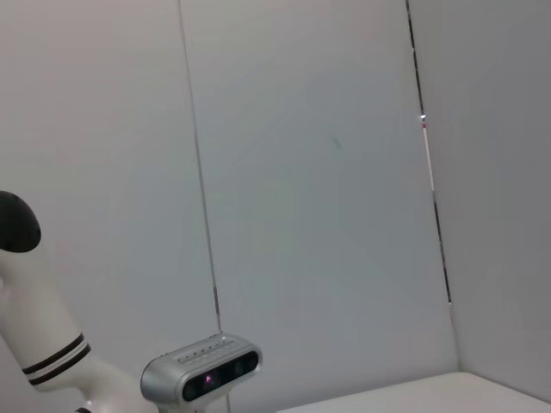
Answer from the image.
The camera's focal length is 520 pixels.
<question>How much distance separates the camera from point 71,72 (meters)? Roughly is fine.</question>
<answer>Approximately 0.80 meters</answer>
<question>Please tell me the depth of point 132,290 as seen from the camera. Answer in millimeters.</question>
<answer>Approximately 806 millimeters</answer>
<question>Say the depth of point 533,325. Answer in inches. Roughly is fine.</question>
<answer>Approximately 28 inches</answer>
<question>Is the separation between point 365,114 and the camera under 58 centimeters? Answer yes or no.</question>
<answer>No</answer>
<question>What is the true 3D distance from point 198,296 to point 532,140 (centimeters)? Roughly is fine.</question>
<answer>Approximately 53 centimeters</answer>
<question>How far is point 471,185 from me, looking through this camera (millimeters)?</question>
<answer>Approximately 807 millimeters</answer>
